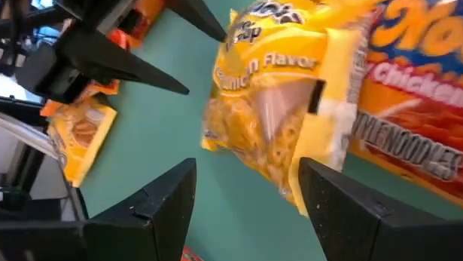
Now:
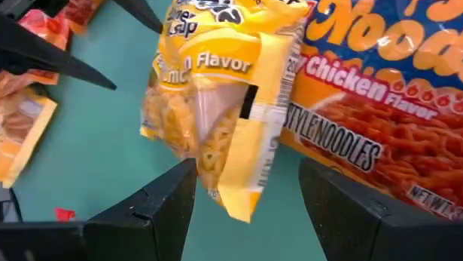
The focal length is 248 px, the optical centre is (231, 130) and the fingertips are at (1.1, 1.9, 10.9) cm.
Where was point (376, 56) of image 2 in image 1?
[457, 61]
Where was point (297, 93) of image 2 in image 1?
[364, 100]
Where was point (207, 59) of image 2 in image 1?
[273, 58]
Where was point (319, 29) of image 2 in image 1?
[388, 35]
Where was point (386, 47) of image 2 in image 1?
out of view
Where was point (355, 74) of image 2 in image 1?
[433, 79]
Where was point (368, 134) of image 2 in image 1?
[449, 142]
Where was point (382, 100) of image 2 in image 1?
out of view
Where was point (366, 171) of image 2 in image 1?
[446, 181]
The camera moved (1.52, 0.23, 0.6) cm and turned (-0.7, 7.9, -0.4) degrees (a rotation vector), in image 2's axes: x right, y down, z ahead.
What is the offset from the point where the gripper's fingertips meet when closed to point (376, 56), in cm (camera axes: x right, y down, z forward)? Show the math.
Match in image 1: (457, 61)
Lens distortion: small
With the camera's turn undone = (457, 61) rotated by (0.7, -7.9, 0.4) degrees = (402, 66)
Disparity in x = 402 - 376 = 26 px
Pixels from centre = 402 - 231 = 171 px
Depth = (focal length * move right - pixels from centre * move ahead) / disparity = (248 * 1.52 - 171 * 0.6) / 26 = (376.96 - 102.6) / 26 = 274.36 / 26 = 10.6 cm
Right of the camera = (x - centre x) * depth / focal length = (376 - 231) * 10.6 / 248 = 6.2 cm
Down from the camera = (y - centre y) * depth / focal length = (56 - 130) * 10.6 / 248 = -3.2 cm
Offset = (right, down, depth) - fingertips = (6.2, -3.2, 10.6) - (1.1, 1.9, 10.9) = (5.1, -5.1, -0.3) cm
Is that point where the fingertips would close? no
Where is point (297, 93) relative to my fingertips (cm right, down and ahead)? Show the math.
Match in image 1: (364, 100)
Lens distortion: small
With the camera's turn undone = (364, 100) rotated by (0.7, -7.9, 0.4) degrees = (323, 100)
Disparity in x = 323 - 297 = 26 px
Pixels from centre = 323 - 231 = 92 px
Depth = (focal length * move right - pixels from centre * move ahead) / disparity = (248 * 1.52 - 92 * 0.6) / 26 = (376.96 - 55.2) / 26 = 321.76 / 26 = 12.4 cm
Right of the camera = (x - centre x) * depth / focal length = (297 - 231) * 12.4 / 248 = 3.3 cm
Down from the camera = (y - centre y) * depth / focal length = (93 - 130) * 12.4 / 248 = -1.9 cm
Offset = (right, down, depth) - fingertips = (3.3, -1.9, 12.4) - (1.1, 1.9, 10.9) = (2.2, -3.8, 1.5) cm
Is that point where the fingertips would close? no
